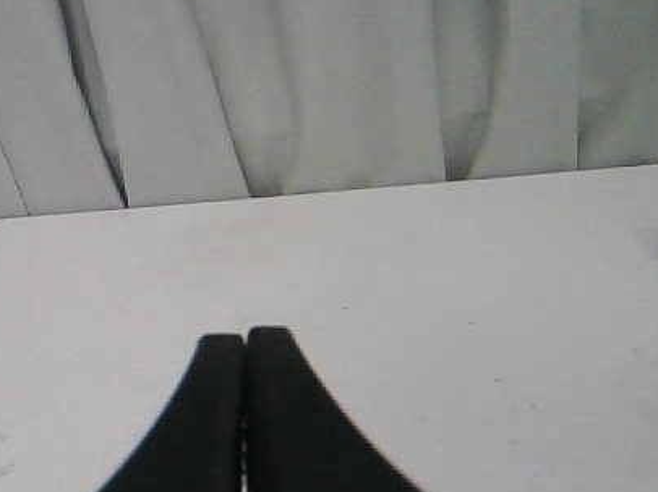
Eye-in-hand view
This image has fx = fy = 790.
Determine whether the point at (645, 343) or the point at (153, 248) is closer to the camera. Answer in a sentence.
The nearer to the camera, of the point at (645, 343) and the point at (153, 248), is the point at (645, 343).
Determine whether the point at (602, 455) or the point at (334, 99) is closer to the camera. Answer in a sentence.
The nearer to the camera, of the point at (602, 455) and the point at (334, 99), is the point at (602, 455).
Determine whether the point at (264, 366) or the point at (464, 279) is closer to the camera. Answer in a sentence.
The nearer to the camera, of the point at (264, 366) and the point at (464, 279), is the point at (264, 366).
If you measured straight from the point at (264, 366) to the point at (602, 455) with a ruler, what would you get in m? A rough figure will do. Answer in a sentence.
The actual distance between the point at (264, 366) and the point at (602, 455) is close to 0.37 m.
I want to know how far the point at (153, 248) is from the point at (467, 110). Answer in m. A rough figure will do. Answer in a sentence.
The vector from the point at (153, 248) to the point at (467, 110) has a length of 0.30 m.
